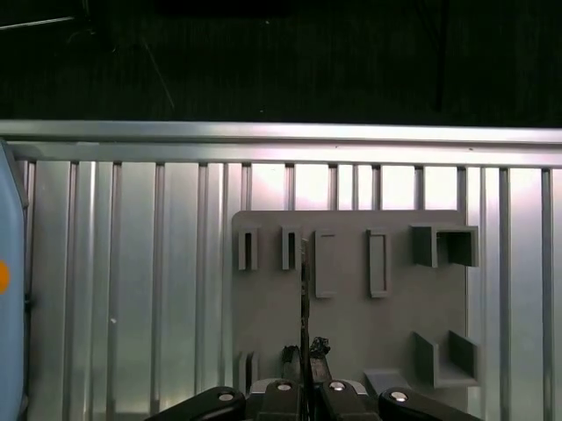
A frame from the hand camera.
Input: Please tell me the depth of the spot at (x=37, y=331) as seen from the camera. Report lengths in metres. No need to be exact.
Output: 0.31
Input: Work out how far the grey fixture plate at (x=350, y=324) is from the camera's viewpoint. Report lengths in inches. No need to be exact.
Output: 12
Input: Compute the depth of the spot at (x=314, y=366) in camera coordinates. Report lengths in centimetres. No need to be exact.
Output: 15
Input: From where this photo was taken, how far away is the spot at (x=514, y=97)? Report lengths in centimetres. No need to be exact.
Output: 113
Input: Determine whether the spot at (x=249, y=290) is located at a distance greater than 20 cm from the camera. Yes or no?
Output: yes
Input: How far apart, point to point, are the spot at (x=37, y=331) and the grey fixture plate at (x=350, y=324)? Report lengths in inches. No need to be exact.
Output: 11
